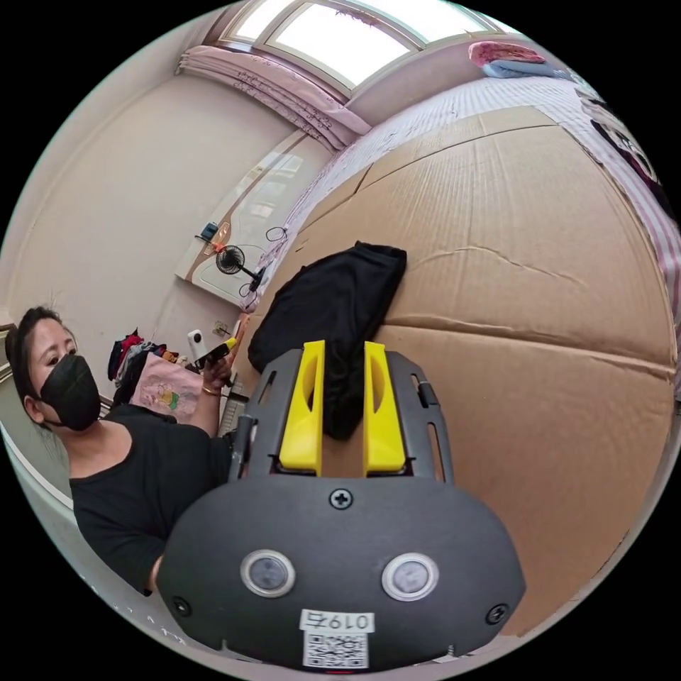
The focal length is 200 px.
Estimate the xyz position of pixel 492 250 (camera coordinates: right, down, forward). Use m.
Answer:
(0.223, -0.145, 0.229)

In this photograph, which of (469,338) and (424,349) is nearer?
(469,338)

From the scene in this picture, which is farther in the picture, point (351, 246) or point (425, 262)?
point (351, 246)

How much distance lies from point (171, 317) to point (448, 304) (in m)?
2.512

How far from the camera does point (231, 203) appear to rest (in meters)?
1.757

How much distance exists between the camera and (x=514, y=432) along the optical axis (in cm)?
14.7

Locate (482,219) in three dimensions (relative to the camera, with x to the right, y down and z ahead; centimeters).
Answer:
(24.2, -22.1, 25.5)

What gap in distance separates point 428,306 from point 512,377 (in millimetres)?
161

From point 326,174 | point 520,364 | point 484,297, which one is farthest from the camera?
point 326,174

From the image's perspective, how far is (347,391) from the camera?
12.03 inches

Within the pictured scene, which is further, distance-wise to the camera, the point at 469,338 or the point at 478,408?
the point at 469,338

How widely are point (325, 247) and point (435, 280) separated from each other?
0.596m

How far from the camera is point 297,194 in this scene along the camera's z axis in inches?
83.29

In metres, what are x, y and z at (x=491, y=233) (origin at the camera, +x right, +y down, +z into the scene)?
(0.236, -0.181, 0.237)

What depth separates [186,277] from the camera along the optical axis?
166.7 cm

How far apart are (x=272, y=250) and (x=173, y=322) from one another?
1.351m

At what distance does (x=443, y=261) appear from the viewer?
29.5 cm

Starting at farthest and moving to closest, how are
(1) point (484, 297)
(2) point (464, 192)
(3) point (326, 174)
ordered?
1. (3) point (326, 174)
2. (2) point (464, 192)
3. (1) point (484, 297)

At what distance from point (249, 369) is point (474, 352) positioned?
0.904 meters

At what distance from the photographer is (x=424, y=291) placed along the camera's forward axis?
30.4cm

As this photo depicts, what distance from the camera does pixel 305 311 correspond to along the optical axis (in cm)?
58.4

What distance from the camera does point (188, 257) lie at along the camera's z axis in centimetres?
166.1

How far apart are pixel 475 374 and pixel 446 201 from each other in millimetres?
387
